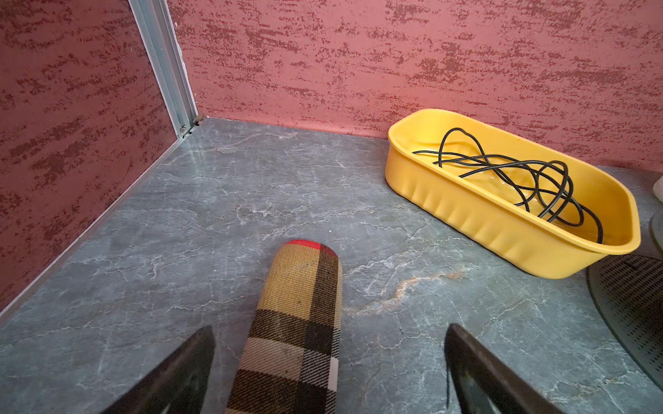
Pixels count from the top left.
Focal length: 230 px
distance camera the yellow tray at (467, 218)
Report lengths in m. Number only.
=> 0.242
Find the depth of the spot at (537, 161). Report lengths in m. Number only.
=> 0.286
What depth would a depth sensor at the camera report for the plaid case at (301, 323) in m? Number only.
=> 0.155
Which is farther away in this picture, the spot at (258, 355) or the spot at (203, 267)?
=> spot at (203, 267)
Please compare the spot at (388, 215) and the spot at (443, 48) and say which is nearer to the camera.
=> spot at (388, 215)
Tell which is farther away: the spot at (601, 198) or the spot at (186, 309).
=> spot at (601, 198)
